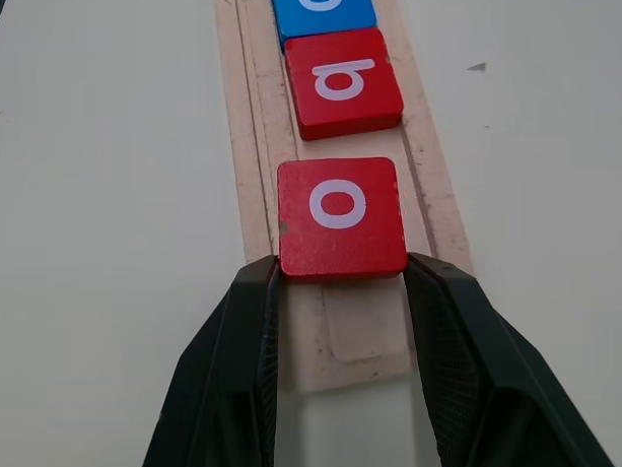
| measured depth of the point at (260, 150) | 4.9 inches |
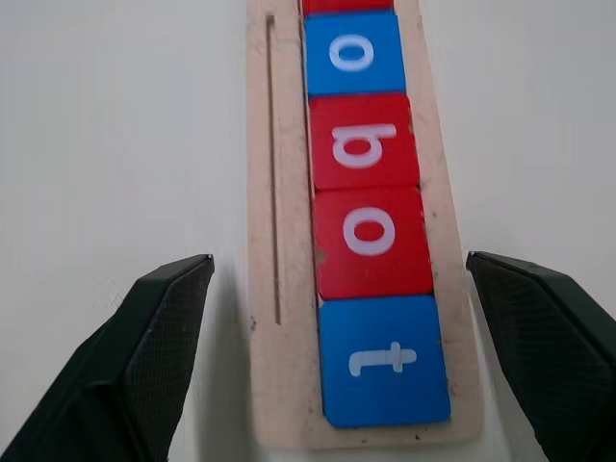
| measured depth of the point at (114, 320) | 2.6 inches |
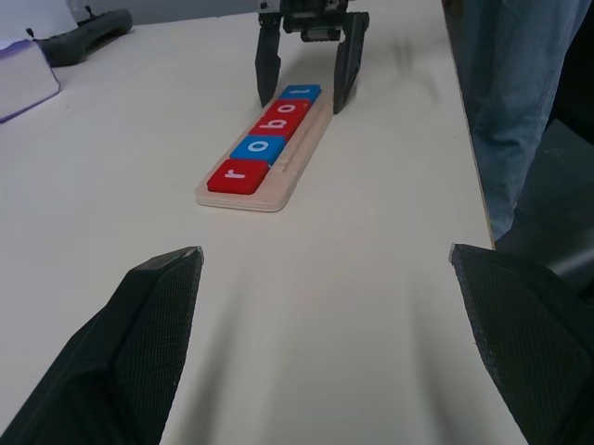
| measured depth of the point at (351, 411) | 5.3 inches |
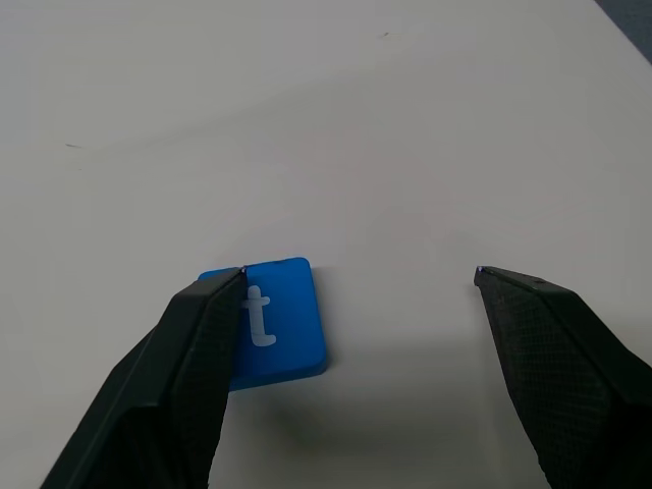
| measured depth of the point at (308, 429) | 3.8 inches |
